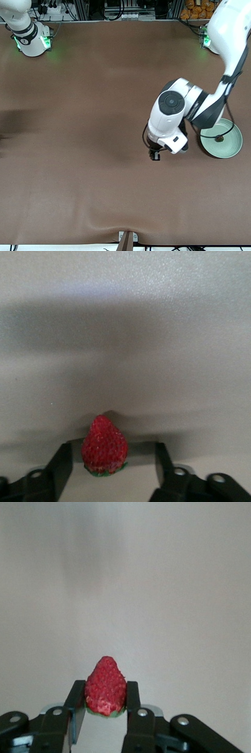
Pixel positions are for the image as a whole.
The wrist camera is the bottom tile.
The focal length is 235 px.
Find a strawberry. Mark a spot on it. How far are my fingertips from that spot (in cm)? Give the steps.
Where the fingertips would meet: at (105, 703), depth: about 16.4 cm
Strawberry: at (106, 687), depth: about 14.0 cm
Ahead = object depth - fingertip depth = 14.0 - 16.4 = -2.4 cm
Right of the fingertips: about 0.2 cm
Down from the fingertips: about -2.0 cm
Distance = sqrt(ahead^2 + right^2 + down^2) = sqrt((-2.4)^2 + 0.2^2 + (-2.0)^2) = 3.1 cm
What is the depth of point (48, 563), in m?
0.288
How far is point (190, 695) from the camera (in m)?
0.348
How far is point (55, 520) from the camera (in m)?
0.279
